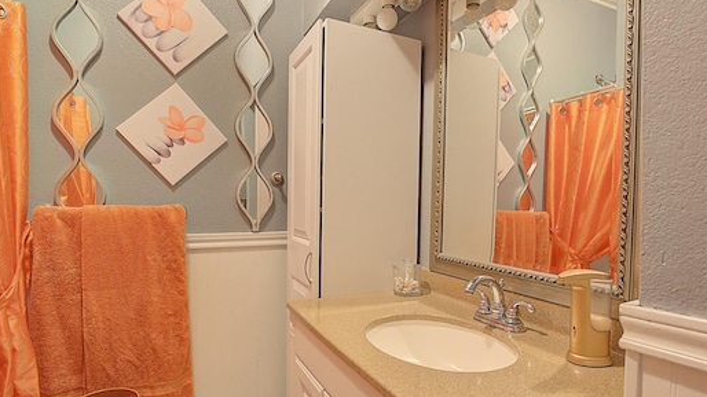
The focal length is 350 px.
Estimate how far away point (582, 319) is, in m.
0.719
